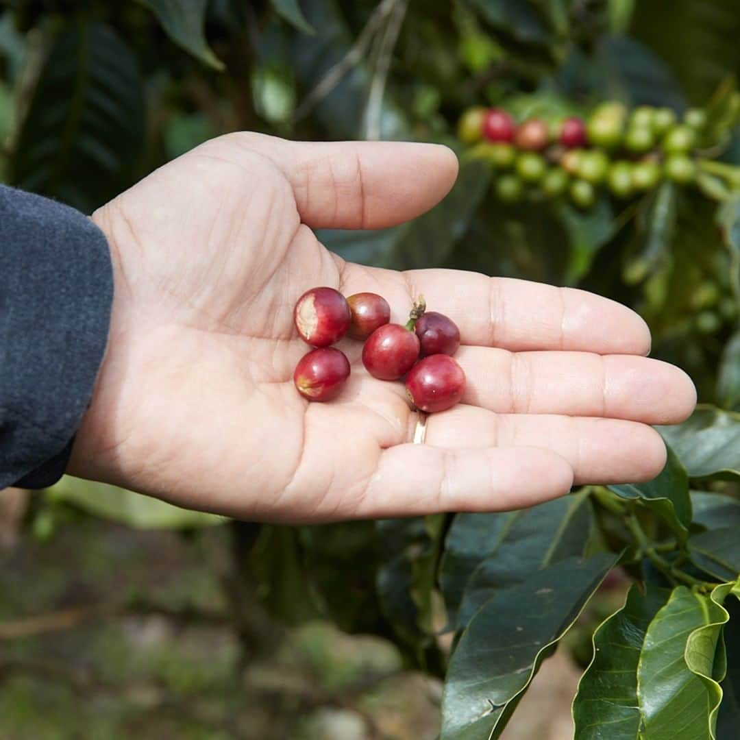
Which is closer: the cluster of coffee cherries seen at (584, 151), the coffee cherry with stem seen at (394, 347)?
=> The coffee cherry with stem.
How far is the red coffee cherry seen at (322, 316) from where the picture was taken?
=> ~378 millimeters.
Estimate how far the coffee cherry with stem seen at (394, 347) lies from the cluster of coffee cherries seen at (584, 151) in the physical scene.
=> ~154 millimeters.
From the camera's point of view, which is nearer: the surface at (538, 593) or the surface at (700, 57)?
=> The surface at (538, 593).
